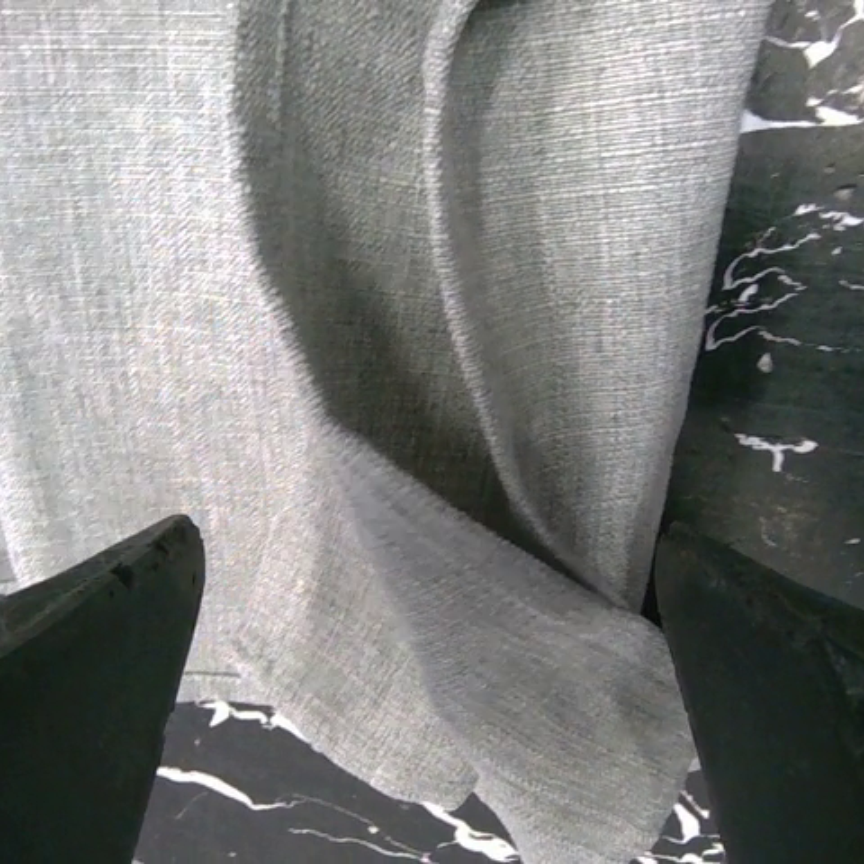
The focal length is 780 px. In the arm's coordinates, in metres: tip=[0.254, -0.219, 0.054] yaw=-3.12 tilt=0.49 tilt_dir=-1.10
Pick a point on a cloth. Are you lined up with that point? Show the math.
Cloth: at (303, 234)
Where the gripper would land: (436, 511)
Gap right in the image ≈ -0.034 m
Gap up in the image ≈ 0.049 m
Image right, in the arm's axes = (cos(yaw), sin(yaw)) = (cos(-3.12), sin(-3.12)) = (-1.000, -0.022)
Image up, in the arm's axes = (-sin(yaw), cos(yaw)) = (0.022, -1.000)
Move = gap right * image right + gap up * image up = -0.034 * (-1.000, -0.022) + 0.049 * (0.022, -1.000) = (0.035, -0.048) m
Goal = tip + move = (0.254, -0.219) + (0.035, -0.048) = (0.289, -0.267) m
Length of the move = sqrt(0.035^2 + (-0.048)^2) = 0.059 m
Lined up (within 0.02 m)? 0.059 >= 0.02, so no
